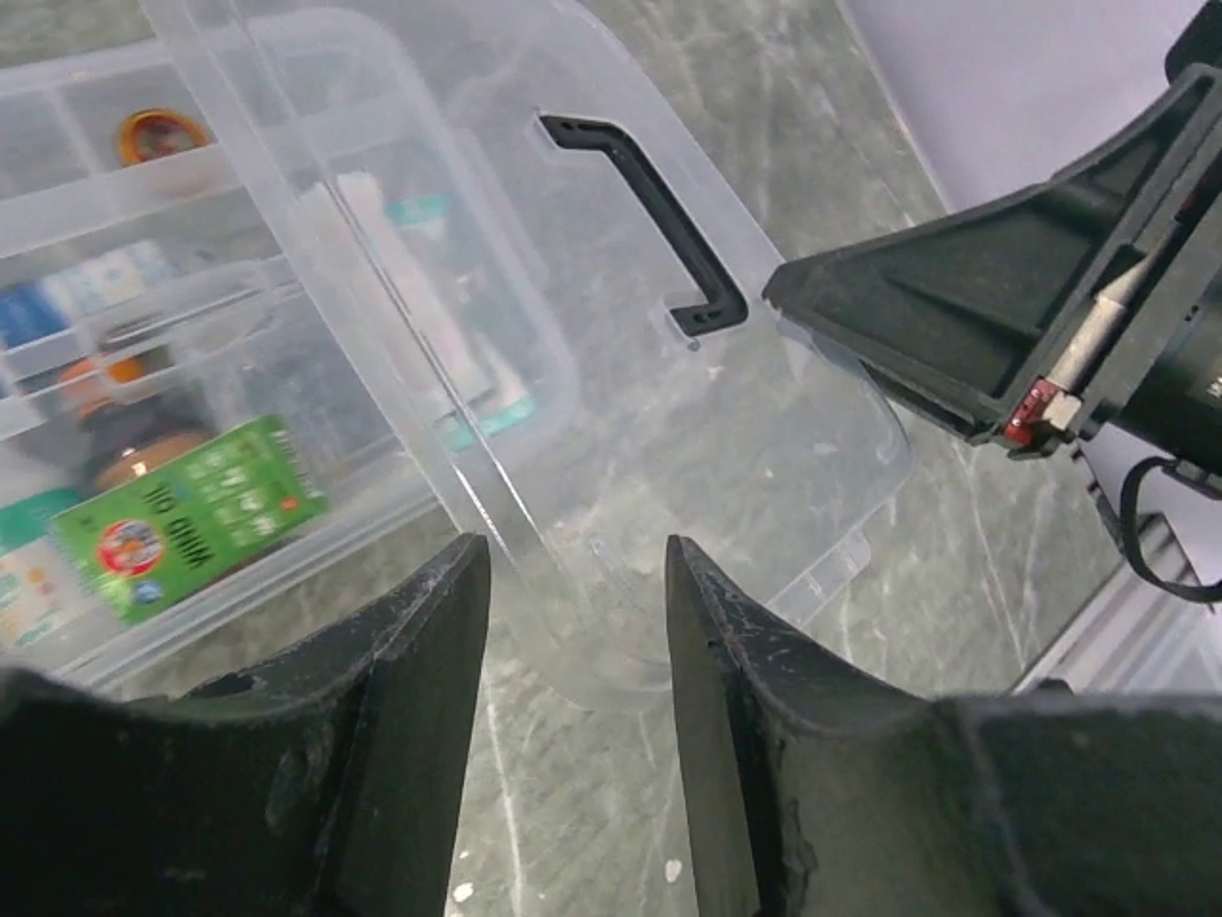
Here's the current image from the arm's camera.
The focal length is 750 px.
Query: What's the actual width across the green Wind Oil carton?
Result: The true width of the green Wind Oil carton is 0.03m.
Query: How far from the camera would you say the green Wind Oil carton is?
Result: The camera is separated from the green Wind Oil carton by 0.20m.
